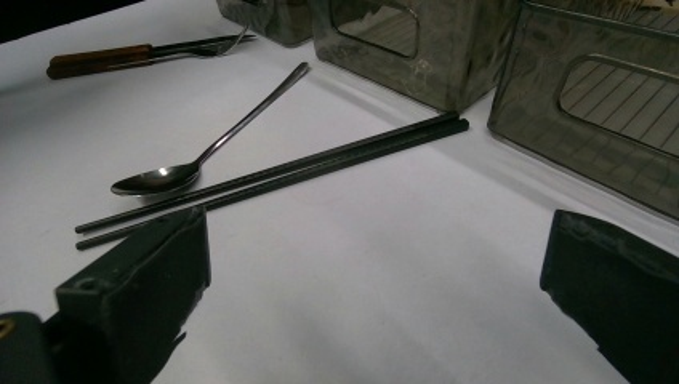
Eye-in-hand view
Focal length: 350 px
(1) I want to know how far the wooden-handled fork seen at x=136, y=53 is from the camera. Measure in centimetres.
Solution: Estimated at 34.1 centimetres.
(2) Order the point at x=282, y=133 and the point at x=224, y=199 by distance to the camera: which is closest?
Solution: The point at x=224, y=199 sits closer.
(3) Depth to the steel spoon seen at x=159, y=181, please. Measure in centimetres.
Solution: It's about 20.6 centimetres away.
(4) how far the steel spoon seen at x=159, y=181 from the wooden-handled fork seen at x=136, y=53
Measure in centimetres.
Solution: They're about 21.0 centimetres apart.
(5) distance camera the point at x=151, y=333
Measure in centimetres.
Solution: It's 6.4 centimetres away.
